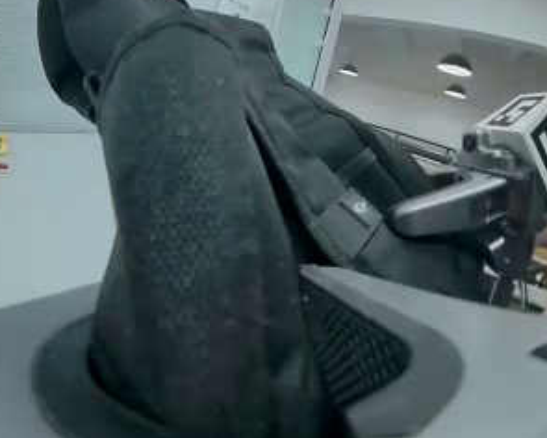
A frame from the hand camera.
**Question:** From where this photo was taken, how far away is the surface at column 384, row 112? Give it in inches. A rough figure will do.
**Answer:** 245in

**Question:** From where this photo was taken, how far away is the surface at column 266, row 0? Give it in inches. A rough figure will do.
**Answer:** 60in

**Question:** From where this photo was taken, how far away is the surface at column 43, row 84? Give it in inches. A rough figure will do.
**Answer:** 33in

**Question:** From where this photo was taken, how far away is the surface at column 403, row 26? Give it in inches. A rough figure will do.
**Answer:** 88in

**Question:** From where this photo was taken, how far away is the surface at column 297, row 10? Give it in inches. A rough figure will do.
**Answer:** 75in

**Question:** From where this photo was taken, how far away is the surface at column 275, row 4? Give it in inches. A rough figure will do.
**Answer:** 63in

